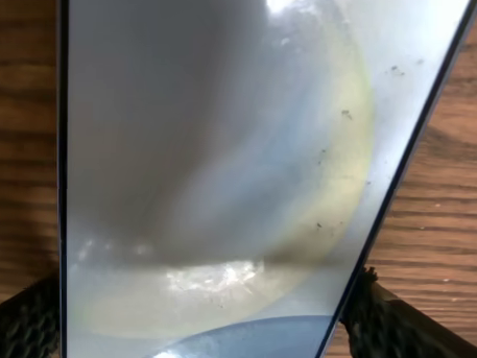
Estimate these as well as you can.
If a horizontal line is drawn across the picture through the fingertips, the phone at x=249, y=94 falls above it.
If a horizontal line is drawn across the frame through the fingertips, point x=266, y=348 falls below it.
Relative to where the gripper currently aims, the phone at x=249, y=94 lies 12 millimetres to the right and 58 millimetres up.
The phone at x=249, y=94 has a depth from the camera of 65 millimetres.
